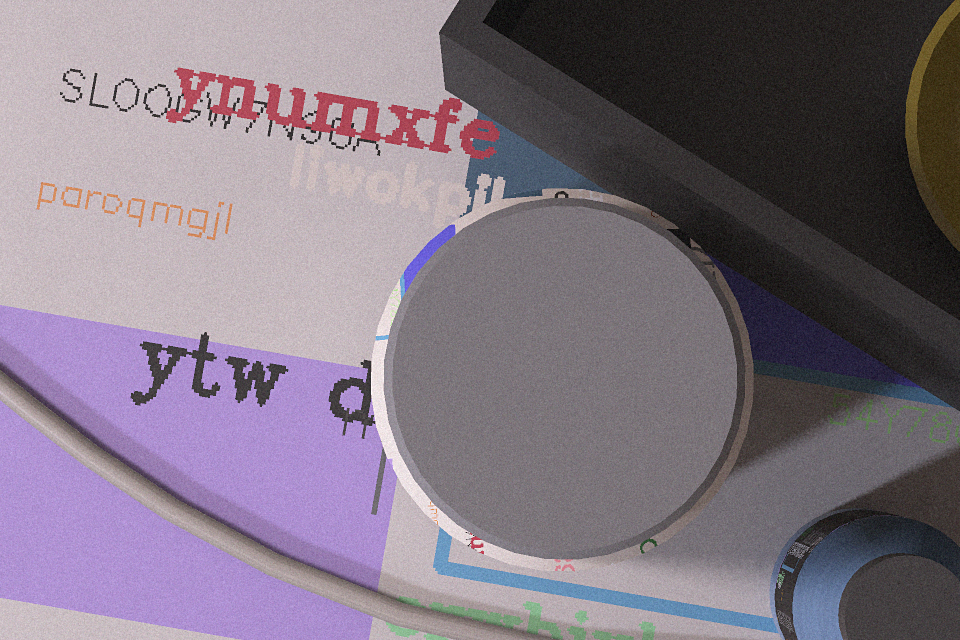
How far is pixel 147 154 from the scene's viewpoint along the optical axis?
0.805m

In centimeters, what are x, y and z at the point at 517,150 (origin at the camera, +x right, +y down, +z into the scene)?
(1.0, -4.6, 80.5)

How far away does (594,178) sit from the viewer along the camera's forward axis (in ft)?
2.600

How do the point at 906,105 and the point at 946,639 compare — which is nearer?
the point at 946,639

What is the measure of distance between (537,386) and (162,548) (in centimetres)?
17.7

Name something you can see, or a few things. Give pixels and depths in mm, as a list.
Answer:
- jar (562, 379): 662 mm

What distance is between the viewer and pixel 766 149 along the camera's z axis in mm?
802

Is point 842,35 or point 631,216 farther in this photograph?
point 842,35

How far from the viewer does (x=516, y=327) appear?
0.662m

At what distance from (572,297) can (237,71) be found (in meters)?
0.178

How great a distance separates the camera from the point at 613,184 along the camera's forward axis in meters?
0.778

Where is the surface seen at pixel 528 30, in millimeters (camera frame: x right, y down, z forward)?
(13, -78, 803)

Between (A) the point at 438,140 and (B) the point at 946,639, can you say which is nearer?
(B) the point at 946,639

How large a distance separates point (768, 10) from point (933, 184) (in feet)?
0.218

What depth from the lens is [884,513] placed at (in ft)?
2.486

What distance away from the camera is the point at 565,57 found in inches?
31.60

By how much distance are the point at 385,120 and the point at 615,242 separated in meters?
0.157

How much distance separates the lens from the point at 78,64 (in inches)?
31.71
